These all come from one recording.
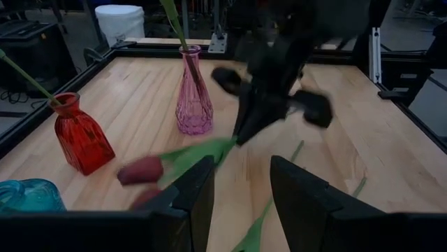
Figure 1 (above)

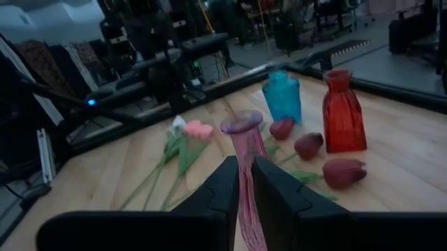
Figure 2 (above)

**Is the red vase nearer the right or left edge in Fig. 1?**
left

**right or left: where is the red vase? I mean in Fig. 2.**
right

